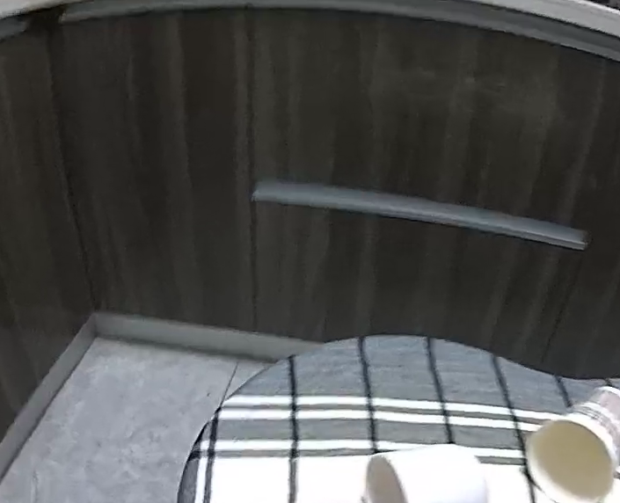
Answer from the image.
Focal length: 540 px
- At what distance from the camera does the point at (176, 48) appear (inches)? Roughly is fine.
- Roughly 34 in.
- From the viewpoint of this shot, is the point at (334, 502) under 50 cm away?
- yes
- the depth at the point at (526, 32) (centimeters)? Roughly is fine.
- That's 74 cm.
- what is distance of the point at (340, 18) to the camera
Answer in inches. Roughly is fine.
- The camera is 31 in from the point at (340, 18).
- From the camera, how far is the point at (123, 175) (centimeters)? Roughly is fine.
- It's 100 cm away.
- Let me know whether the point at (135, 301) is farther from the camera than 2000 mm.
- no
